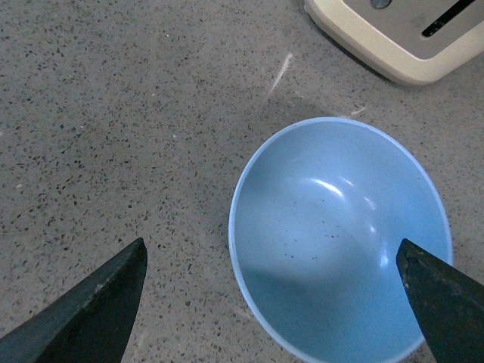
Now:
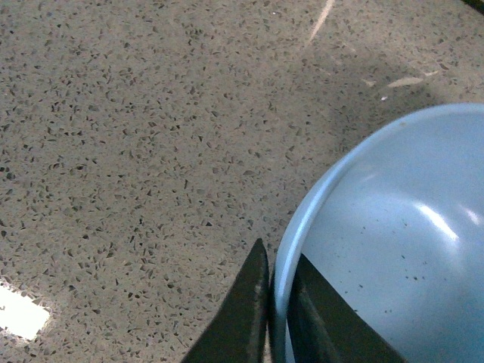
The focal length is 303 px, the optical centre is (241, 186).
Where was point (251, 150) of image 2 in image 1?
[237, 154]
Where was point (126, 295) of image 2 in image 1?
[156, 246]
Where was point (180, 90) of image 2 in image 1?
[190, 116]
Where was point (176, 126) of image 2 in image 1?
[188, 138]
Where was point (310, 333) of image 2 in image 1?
on the gripper
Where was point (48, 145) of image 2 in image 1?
[105, 148]
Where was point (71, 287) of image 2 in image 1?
[119, 240]
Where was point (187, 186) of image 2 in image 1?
[196, 176]
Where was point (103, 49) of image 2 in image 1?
[141, 89]
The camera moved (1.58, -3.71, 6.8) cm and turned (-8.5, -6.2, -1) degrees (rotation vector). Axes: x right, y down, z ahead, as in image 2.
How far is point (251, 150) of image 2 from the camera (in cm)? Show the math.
Match in image 1: (237, 154)
Lens distortion: small
Without the rotation = (237, 154) rotated by (8.5, 6.2, 1) degrees = (271, 107)
Shift in y = 107 - 150 = -43 px
Pixels from centre = 107 - 186 = -79 px
Depth = (focal length * move down - pixels from centre * move ahead) / shift = (303 * (-3.71) - (-79) * 6.8) / (-43) = (-1124.13 - (-537.2)) / (-43) = -586.93 / (-43) = 13.6 cm
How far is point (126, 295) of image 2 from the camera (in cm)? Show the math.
Match in image 1: (156, 246)
Lens distortion: small
Without the rotation = (156, 246) rotated by (8.5, 6.2, 1) degrees = (191, 198)
Shift in y = 198 - 295 = -97 px
Pixels from centre = 198 - 186 = 12 px
Depth = (focal length * move down - pixels from centre * move ahead) / shift = (303 * (-3.71) - 12 * 6.8) / (-97) = (-1124.13 - 81.6) / (-97) = -1205.73 / (-97) = 12.4 cm
